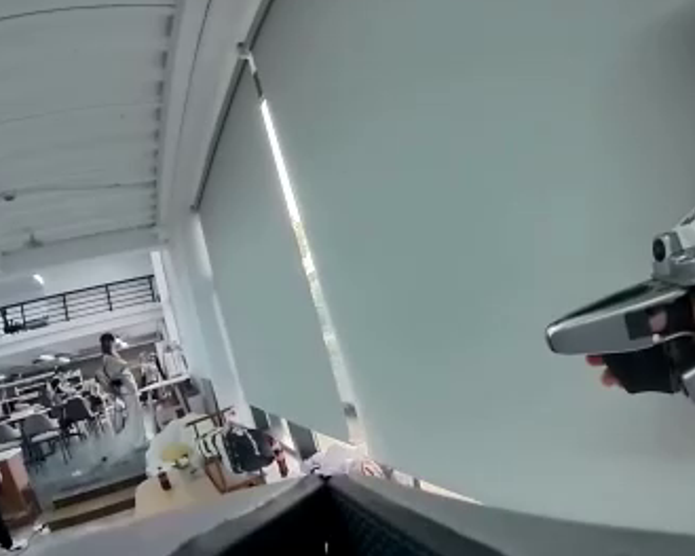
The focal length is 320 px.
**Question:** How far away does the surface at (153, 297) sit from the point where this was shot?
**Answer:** ~497.6 cm

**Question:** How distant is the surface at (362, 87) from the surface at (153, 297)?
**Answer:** ~540.9 cm

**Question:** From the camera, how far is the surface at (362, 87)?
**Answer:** ~87.8 cm

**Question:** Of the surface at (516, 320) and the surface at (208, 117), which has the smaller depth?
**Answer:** The surface at (516, 320)

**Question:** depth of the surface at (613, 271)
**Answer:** ~46.9 cm

